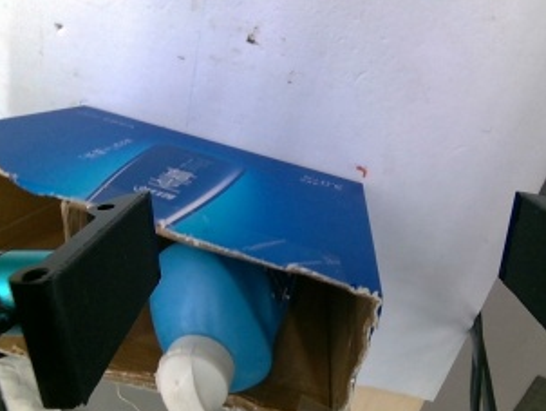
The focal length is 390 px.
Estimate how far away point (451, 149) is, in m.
0.316
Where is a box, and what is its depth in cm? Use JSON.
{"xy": [259, 209], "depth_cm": 22.7}
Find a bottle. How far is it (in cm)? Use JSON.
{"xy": [219, 296], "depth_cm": 18.6}
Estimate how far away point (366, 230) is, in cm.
24.0
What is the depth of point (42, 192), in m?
0.177
